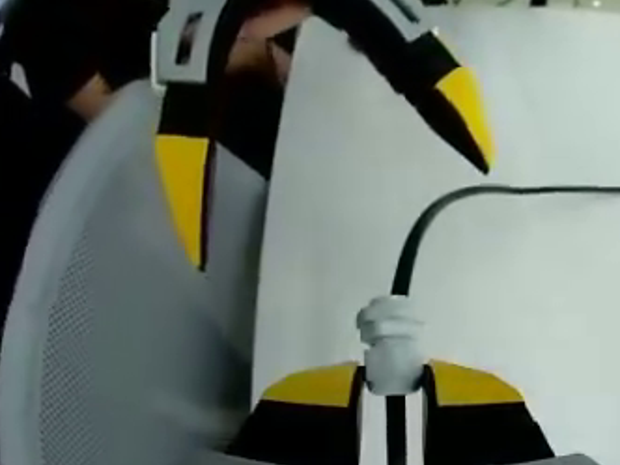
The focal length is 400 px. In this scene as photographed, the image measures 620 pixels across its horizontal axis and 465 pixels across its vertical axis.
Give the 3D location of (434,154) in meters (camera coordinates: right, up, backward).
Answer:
(0.118, 0.074, -0.358)

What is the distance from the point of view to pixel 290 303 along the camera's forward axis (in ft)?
1.070

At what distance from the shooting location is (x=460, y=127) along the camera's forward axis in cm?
15.4

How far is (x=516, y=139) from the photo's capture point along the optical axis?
345 mm

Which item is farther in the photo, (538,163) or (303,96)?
(303,96)

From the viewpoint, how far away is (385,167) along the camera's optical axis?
14.32 inches

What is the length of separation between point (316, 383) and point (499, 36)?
48.8cm

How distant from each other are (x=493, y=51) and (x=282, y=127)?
0.890 ft

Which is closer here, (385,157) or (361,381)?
(361,381)

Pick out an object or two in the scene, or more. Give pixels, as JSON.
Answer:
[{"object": "white cable gland", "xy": [391, 338]}]

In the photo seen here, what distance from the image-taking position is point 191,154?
0.448ft

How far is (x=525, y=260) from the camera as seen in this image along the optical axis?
293 millimetres

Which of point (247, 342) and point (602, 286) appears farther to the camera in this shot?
point (247, 342)

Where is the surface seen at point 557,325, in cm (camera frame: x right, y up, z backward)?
(19.0, -8.2, -26.4)

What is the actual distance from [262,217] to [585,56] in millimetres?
438

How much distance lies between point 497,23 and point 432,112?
395 mm

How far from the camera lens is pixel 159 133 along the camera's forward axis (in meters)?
0.136

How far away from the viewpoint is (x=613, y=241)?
277 millimetres
